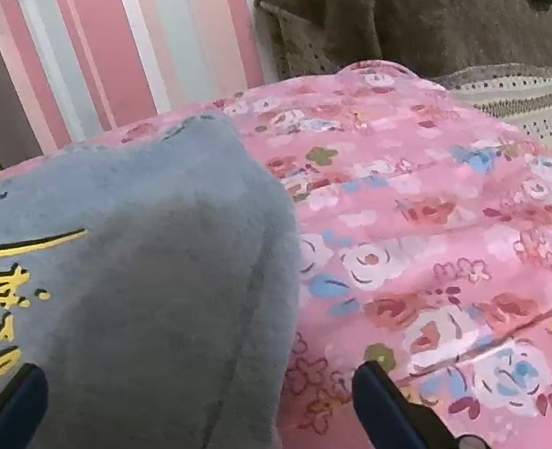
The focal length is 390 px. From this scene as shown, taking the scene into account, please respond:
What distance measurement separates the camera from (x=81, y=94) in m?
0.848

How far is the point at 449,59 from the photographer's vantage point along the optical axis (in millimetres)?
523

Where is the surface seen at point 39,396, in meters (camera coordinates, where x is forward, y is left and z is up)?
(0.084, 0.063, -0.047)

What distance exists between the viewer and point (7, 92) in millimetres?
722

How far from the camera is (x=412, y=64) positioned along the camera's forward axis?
0.534m

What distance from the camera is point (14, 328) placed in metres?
0.128

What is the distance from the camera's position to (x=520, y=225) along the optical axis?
207 millimetres

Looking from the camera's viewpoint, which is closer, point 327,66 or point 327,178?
point 327,178

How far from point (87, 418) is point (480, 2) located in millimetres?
700

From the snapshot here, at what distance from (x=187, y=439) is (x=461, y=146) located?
30.1 cm

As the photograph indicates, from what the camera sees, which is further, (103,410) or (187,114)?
(187,114)

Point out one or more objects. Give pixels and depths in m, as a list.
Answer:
- pink floral cloth (482, 279): 0.179 m

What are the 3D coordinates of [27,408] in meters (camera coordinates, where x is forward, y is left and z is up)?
(0.076, 0.061, -0.047)

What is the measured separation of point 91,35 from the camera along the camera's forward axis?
2.551 feet

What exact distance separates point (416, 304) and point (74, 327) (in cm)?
15.1

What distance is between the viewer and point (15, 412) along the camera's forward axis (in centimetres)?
7.0

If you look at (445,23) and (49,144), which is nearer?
(445,23)

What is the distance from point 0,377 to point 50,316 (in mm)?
33
